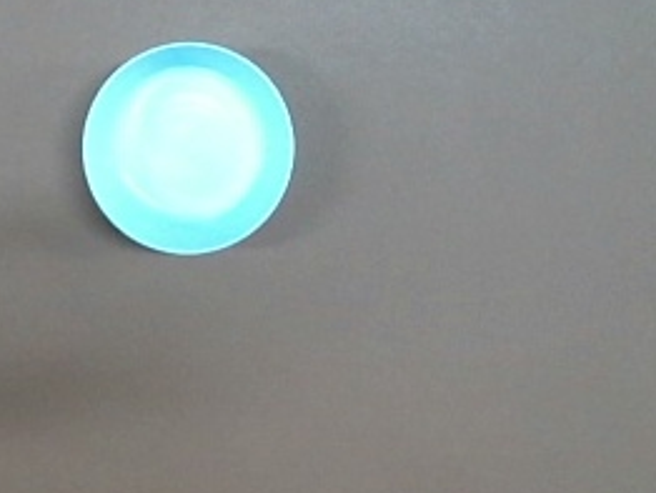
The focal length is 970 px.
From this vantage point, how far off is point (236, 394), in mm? approx. 622 mm
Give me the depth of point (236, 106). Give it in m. approx. 0.588 m
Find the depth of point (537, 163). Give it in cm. approx. 62.2 cm
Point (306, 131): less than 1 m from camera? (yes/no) yes
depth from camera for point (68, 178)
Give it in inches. approx. 23.0 in
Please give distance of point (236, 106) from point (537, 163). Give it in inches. approx. 7.3 in
